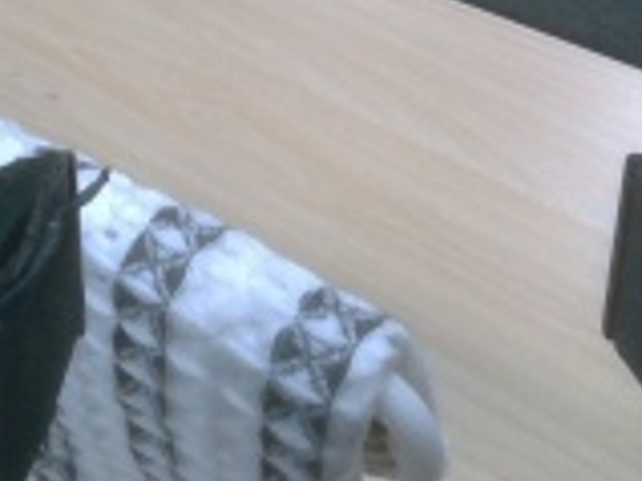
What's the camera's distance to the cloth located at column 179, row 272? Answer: 6.3 inches from the camera.
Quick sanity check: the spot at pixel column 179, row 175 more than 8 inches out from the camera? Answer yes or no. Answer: Yes.
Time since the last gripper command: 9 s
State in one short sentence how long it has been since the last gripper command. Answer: It has been 9 s since the last gripper command.
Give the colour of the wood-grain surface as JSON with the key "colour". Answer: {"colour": "light brown"}
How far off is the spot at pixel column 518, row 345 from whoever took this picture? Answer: I'd say 14.9 inches.
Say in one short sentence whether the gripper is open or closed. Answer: The gripper is open.
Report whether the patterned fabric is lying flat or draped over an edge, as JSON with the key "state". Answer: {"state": "draped over an edge"}
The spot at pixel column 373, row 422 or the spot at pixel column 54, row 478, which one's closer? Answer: The spot at pixel column 373, row 422 is the nearer one.
